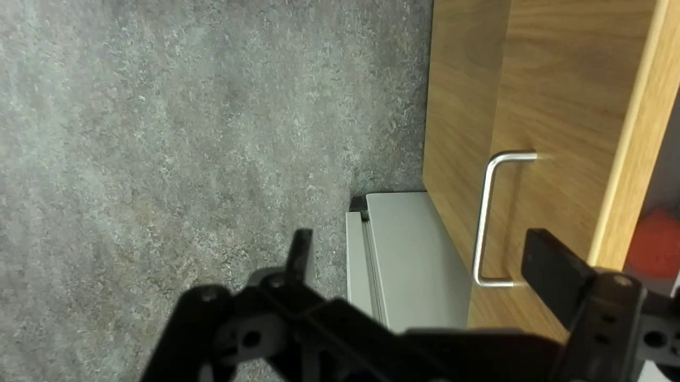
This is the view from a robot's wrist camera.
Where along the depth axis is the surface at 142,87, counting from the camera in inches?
39.5 inches
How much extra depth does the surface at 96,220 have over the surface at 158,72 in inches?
6.4 inches
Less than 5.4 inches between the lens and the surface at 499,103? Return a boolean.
false
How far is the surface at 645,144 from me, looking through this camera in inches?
6.7 inches
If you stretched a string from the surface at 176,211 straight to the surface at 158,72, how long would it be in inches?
15.3 inches
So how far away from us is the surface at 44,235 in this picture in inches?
46.4 inches
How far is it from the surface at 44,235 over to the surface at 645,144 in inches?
57.0 inches
